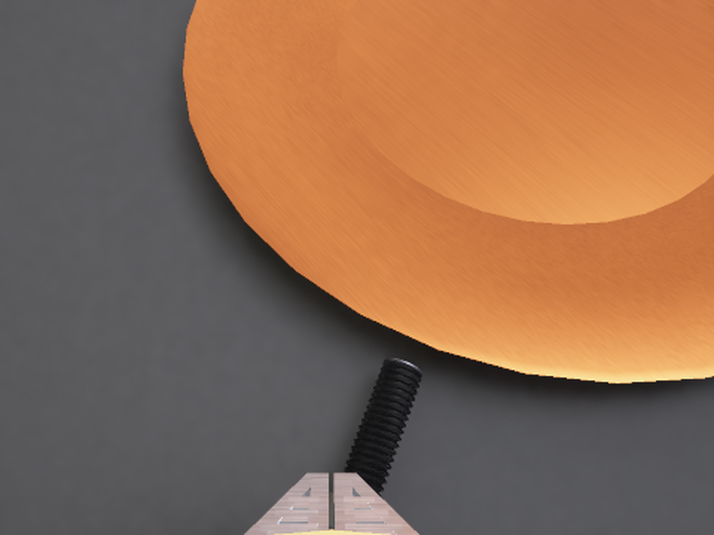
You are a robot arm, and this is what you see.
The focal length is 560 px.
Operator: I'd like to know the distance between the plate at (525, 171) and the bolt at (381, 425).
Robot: 10.4 cm.
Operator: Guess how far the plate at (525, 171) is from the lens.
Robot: 19.8 cm.
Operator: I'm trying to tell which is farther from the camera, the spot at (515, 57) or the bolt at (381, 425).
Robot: The spot at (515, 57).
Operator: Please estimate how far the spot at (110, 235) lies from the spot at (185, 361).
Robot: 5.5 cm.
